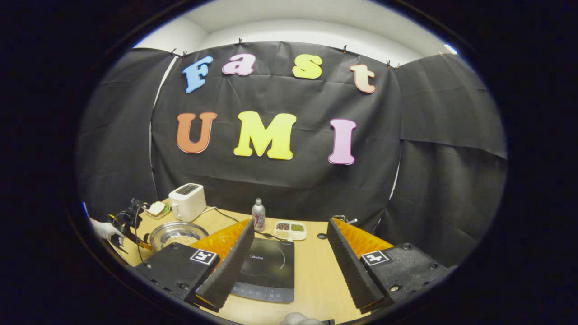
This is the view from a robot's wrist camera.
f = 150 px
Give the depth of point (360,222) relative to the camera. 85.0 cm
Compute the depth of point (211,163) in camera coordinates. 81.5 cm
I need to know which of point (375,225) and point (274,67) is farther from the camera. point (375,225)
